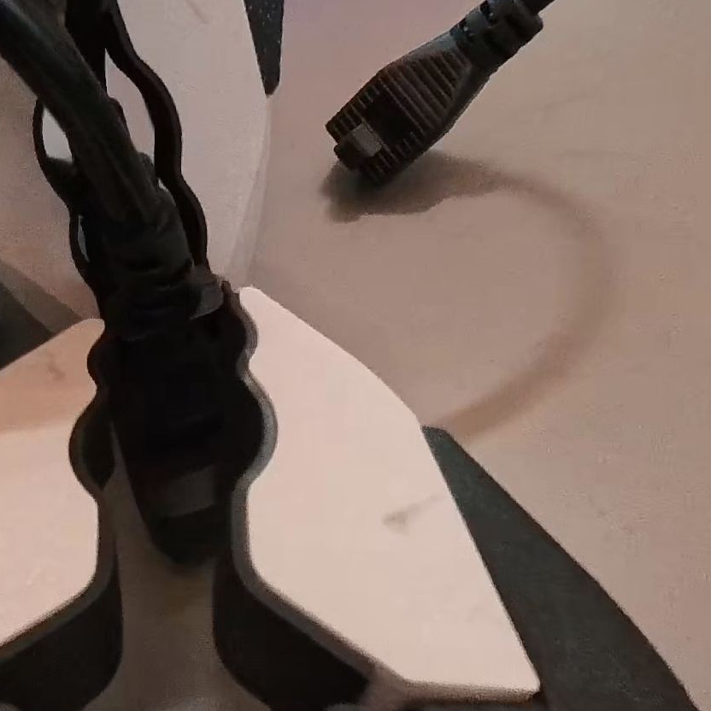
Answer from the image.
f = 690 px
(1) What's the z-distance of the spot at pixel (183, 171) from the camera?
Solution: 145 mm
(2) How far back from the lens is the spot at pixel (326, 423)?
Solution: 97 mm
(3) Which sits in front relative to the camera, the spot at pixel (687, 390) or the spot at pixel (406, 549)?
Solution: The spot at pixel (406, 549)
